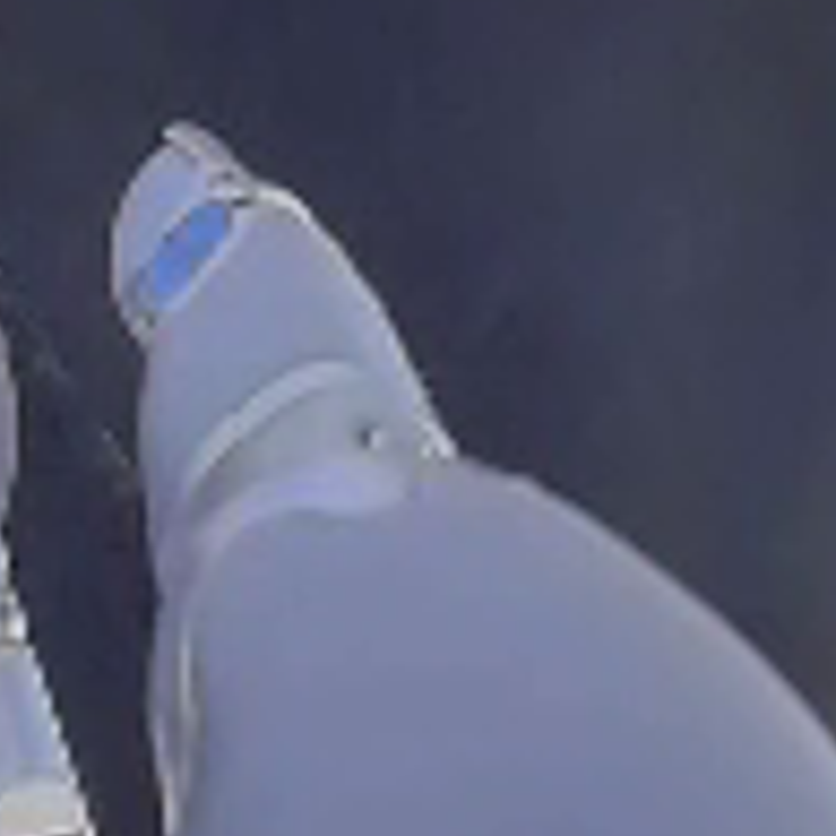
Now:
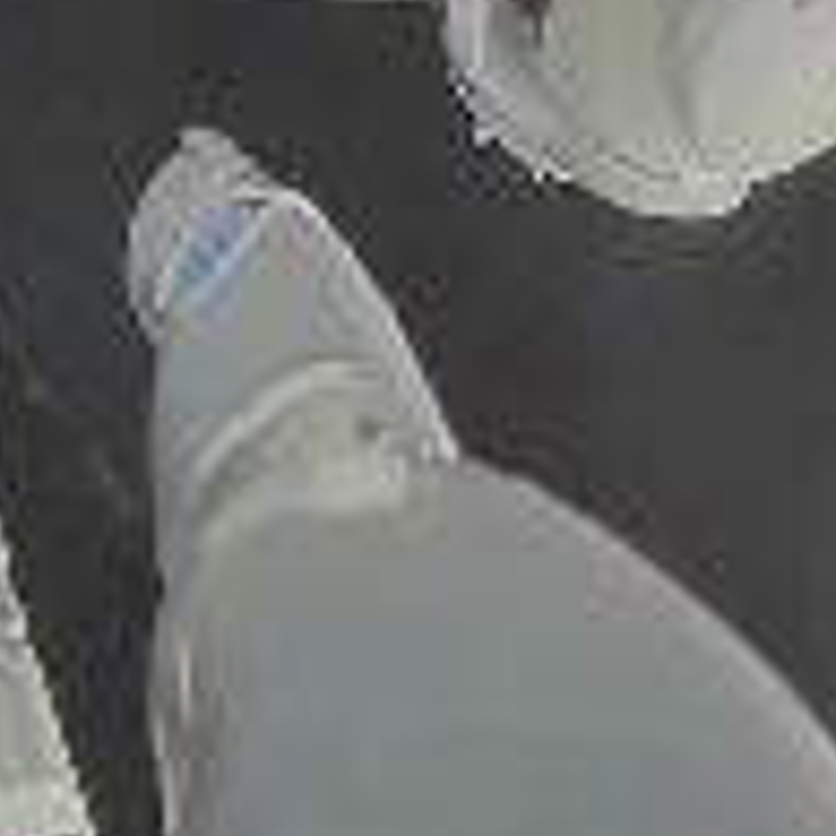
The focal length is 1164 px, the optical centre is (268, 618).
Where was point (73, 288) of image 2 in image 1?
[84, 260]
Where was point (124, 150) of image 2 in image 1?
[127, 132]
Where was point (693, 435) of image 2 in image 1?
[696, 432]
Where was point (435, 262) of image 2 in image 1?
[443, 251]
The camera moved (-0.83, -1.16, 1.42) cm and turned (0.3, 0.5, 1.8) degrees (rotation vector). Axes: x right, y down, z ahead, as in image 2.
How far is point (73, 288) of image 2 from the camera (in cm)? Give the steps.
Match in image 1: (84, 260)
Lens distortion: too large to triangulate
Estimated depth ≈ 107.0 cm
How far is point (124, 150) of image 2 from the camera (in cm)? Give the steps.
Match in image 1: (127, 132)
Lens distortion: too large to triangulate
Estimated depth ≈ 102.7 cm
